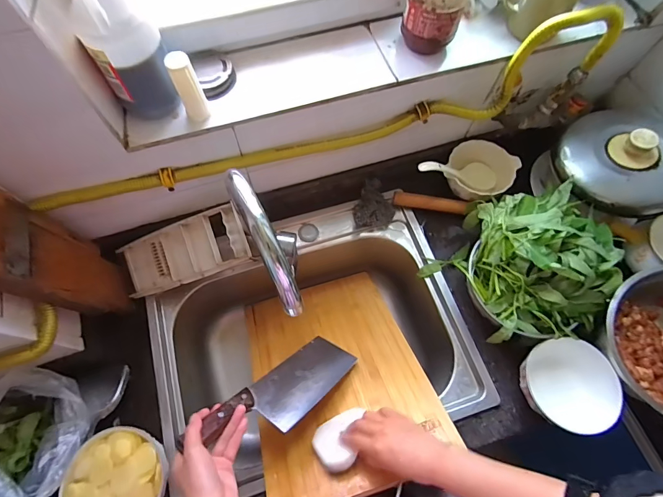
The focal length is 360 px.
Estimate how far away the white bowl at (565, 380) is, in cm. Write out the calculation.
Edge pixels: (520, 386), (621, 386)
Actual size: about 16.3 cm
Size in pixels = 621 - 520 = 101 px
Depth = focal length * actual size / size in pixels = 360 * 16.3 / 101 = 58.1 cm
